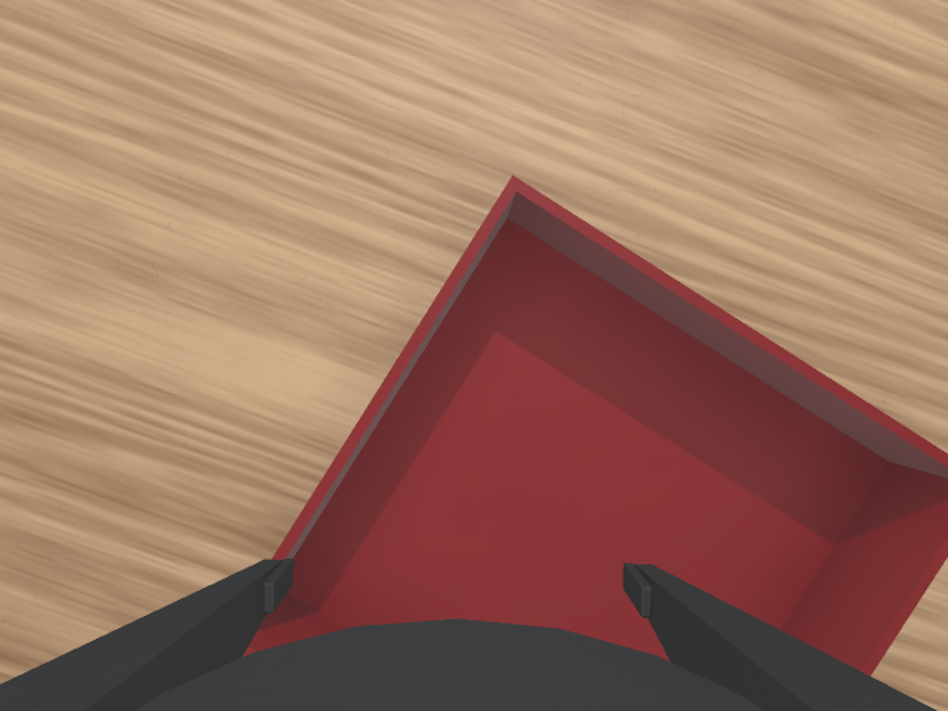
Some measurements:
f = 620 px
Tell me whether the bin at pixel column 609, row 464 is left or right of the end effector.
Right.
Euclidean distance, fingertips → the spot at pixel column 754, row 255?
203 millimeters.
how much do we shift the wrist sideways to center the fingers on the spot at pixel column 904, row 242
Right by 200 millimeters.
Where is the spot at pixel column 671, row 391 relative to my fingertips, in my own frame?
Right by 94 millimeters; up by 38 millimeters; forward by 116 millimeters.
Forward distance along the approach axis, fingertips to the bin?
116 millimeters.
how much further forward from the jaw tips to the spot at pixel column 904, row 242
118 millimeters.
